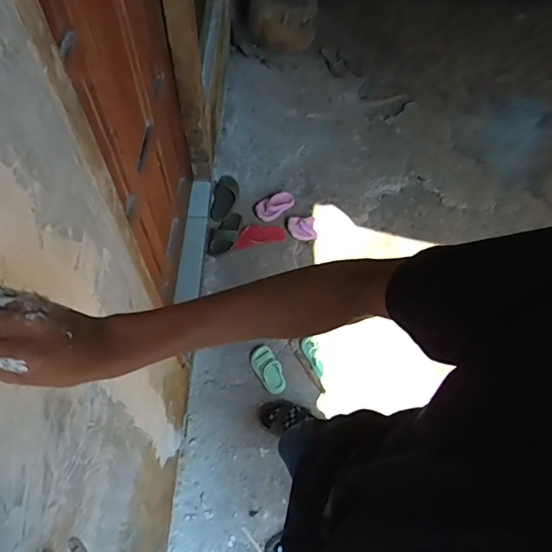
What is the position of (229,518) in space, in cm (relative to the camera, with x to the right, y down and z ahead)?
(-14.2, 74.4, 141.5)

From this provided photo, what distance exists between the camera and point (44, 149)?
50.3cm

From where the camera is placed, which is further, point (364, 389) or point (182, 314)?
point (364, 389)

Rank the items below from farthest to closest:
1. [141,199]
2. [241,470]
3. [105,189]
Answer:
[241,470] → [141,199] → [105,189]

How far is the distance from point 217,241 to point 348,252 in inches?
21.90

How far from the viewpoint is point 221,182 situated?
6.585ft

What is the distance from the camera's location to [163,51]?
137.1cm

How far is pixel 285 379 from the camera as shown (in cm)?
160.6

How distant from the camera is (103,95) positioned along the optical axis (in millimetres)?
911

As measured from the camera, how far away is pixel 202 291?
1.733m

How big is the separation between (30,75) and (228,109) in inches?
74.63

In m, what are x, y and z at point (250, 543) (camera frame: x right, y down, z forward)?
(-0.077, 0.814, 1.403)

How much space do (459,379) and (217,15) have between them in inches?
80.31

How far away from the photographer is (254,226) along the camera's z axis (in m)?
1.837

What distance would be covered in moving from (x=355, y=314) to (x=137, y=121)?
37.14 inches

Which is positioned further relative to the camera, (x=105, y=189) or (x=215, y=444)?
(x=215, y=444)

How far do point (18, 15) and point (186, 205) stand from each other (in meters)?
1.389

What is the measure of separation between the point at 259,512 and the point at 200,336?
1.229m

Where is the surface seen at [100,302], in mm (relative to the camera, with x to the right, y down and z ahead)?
(-261, 39, 686)

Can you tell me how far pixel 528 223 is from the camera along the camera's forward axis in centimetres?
218.9

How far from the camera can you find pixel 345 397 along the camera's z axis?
5.318 feet

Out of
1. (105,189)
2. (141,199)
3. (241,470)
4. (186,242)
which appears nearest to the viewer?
(105,189)
